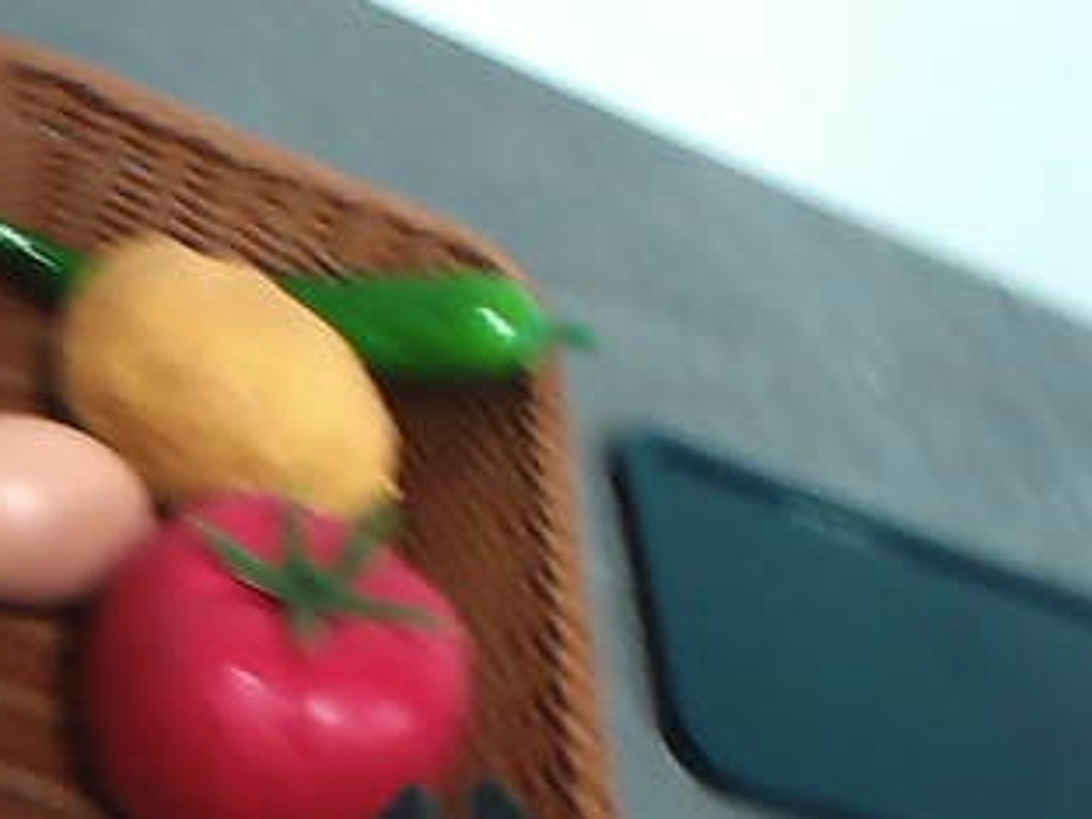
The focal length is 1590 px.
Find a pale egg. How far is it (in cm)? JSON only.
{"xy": [12, 509], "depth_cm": 35.2}
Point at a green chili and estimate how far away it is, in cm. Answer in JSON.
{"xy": [421, 327], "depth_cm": 45.3}
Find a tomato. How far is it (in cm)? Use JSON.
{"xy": [274, 694], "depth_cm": 30.9}
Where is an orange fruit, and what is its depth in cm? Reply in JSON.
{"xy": [229, 372], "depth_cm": 39.0}
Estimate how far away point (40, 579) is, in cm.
36.1
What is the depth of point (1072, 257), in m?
0.902
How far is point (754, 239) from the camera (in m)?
0.778
